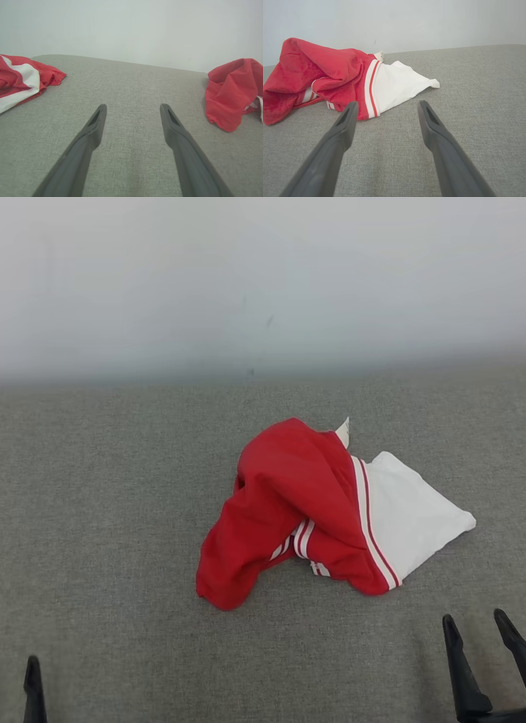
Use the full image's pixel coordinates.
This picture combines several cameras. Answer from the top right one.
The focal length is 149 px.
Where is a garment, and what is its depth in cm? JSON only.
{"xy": [335, 78], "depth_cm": 20.7}
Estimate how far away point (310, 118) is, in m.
0.235
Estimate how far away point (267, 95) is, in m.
0.217
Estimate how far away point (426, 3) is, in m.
0.501
